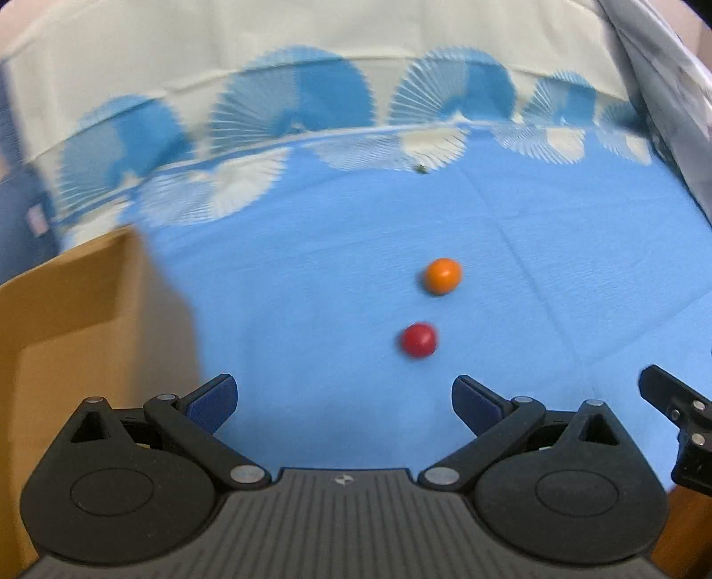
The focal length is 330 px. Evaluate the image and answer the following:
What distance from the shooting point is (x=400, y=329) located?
0.30 meters

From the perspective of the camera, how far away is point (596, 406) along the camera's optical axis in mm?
76

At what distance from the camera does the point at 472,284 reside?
0.33 m

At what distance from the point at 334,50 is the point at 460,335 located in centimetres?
44.2

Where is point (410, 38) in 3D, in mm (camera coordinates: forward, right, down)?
(408, 104, -422)

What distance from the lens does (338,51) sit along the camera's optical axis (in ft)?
1.33

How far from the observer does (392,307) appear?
318 mm

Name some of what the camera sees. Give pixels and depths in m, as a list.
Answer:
- blue tablecloth [334,276]: 0.343 m
- brown cardboard box [67,321]: 0.270 m
- orange fruit [442,276]: 0.308 m
- smaller red fruit [418,340]: 0.275 m

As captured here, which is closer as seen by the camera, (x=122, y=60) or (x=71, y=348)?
(x=71, y=348)

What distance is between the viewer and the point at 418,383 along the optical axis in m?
0.27

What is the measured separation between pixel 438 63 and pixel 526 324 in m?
0.45

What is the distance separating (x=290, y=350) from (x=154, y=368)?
0.428 feet

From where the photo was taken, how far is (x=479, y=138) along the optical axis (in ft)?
1.61

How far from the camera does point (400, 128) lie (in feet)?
1.66

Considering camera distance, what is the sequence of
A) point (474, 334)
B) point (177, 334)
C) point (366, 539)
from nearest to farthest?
point (366, 539) → point (177, 334) → point (474, 334)

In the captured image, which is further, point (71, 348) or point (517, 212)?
point (517, 212)

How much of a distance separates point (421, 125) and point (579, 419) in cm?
55.9

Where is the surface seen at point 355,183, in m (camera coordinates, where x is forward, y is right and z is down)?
(0.426, 0.012, -0.153)
